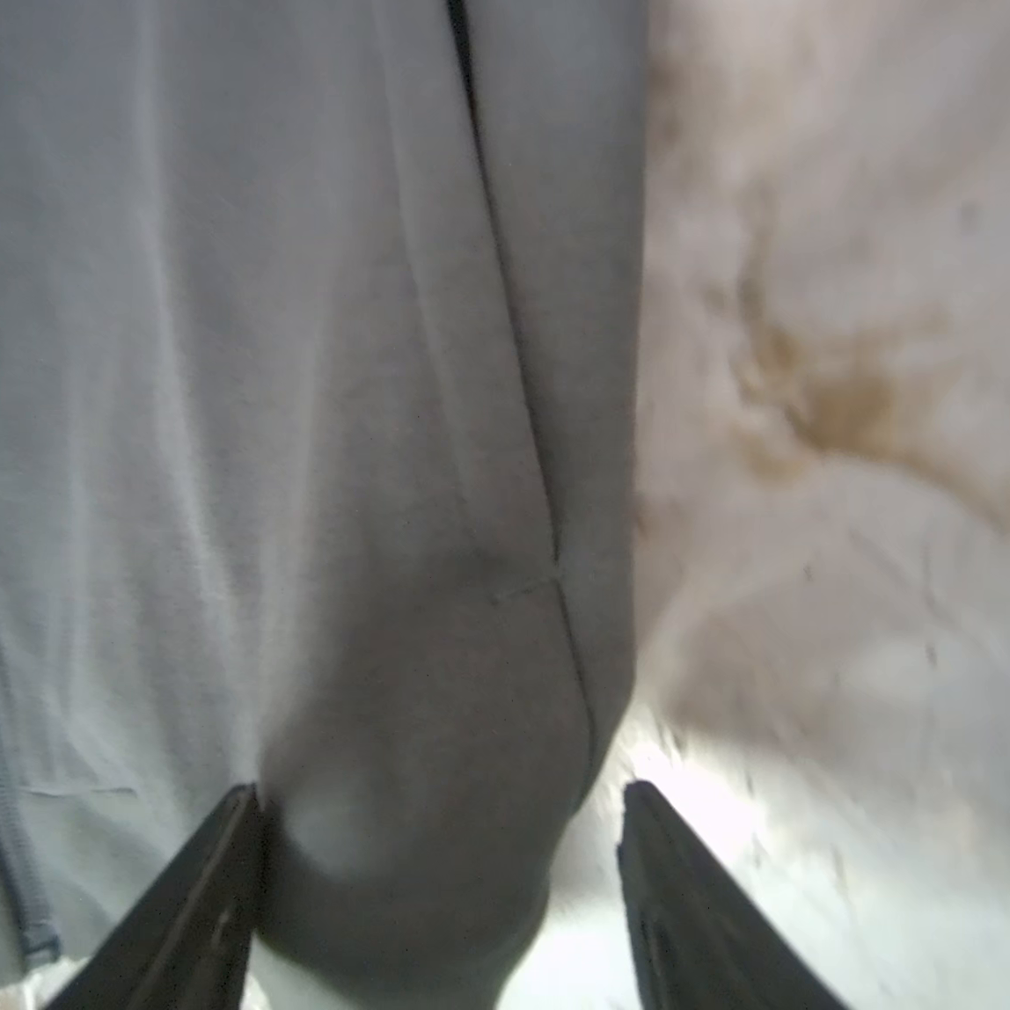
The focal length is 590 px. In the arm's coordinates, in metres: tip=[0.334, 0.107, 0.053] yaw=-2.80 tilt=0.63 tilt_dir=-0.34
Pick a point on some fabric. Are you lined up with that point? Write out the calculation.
Fabric: at (252, 289)
Going straight down, the gripper lands at: (516, 719)
Offset right in the image ≈ -0.046 m
Offset up in the image ≈ 0.083 m
Image right, in the arm's axes = (cos(yaw), sin(yaw)) = (cos(-2.80), sin(-2.80)) = (-0.942, -0.335)
Image up, in the arm's axes = (-sin(yaw), cos(yaw)) = (0.335, -0.942)
Move = offset right · image right + offset up · image up = -0.046 · (-0.942, -0.335) + 0.083 · (0.335, -0.942) = (0.071, -0.063) m
Goal = tip + move = (0.334, 0.107) + (0.071, -0.063) = (0.405, 0.044) m
Length of the move = √(0.071² + (-0.063)²) = 0.095 m
Lined up (within 0.02 m)? 0.095 ≥ 0.02, so no
